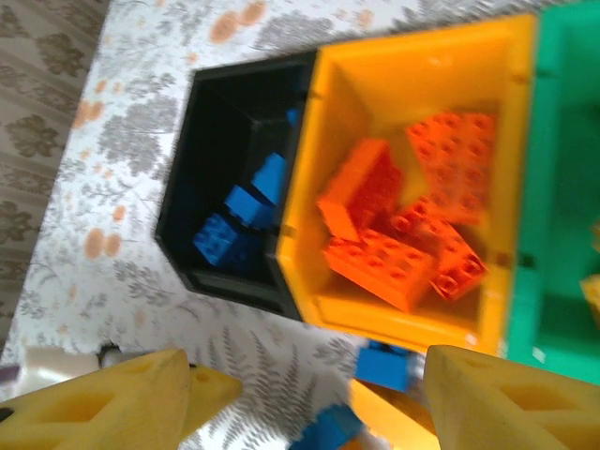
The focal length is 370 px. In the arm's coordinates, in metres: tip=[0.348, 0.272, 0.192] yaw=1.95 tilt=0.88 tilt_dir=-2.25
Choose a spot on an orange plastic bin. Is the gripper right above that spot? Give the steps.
Orange plastic bin: at (376, 86)
Where the gripper would land: (440, 345)
Gap right in the picture ≈ -0.012 m
Gap up in the picture ≈ 0.168 m
Picture right, in the arm's axes = (cos(yaw), sin(yaw)) = (cos(1.95), sin(1.95)) = (-0.370, 0.929)
Picture up, in the arm's axes = (-sin(yaw), cos(yaw)) = (-0.929, -0.370)
Move = gap right × picture right + gap up × picture up = -0.012 × (-0.370, 0.929) + 0.168 × (-0.929, -0.370) = (-0.152, -0.073) m
Target = tip + move = (0.348, 0.272) + (-0.152, -0.073) = (0.196, 0.199) m
Distance to move = √((-0.152)² + (-0.073)²) = 0.169 m
Lined up (within 0.02 m)? 0.169 ≥ 0.02, so no
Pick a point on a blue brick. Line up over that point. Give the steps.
Blue brick: at (382, 367)
Where the gripper would land: (440, 345)
Gap right in the picture ≈ -0.031 m
Gap up in the picture ≈ -0.012 m
Picture right, in the arm's axes = (cos(yaw), sin(yaw)) = (cos(1.95), sin(1.95)) = (-0.370, 0.929)
Picture up, in the arm's axes = (-sin(yaw), cos(yaw)) = (-0.929, -0.370)
Move = gap right × picture right + gap up × picture up = -0.031 × (-0.370, 0.929) + (-0.012) × (-0.929, -0.370) = (0.023, -0.024) m
Target = tip + move = (0.348, 0.272) + (0.023, -0.024) = (0.371, 0.248) m
Distance to move = √(0.023² + (-0.024)²) = 0.033 m
Lined up already (within 0.02 m)? 0.033 ≥ 0.02, so no
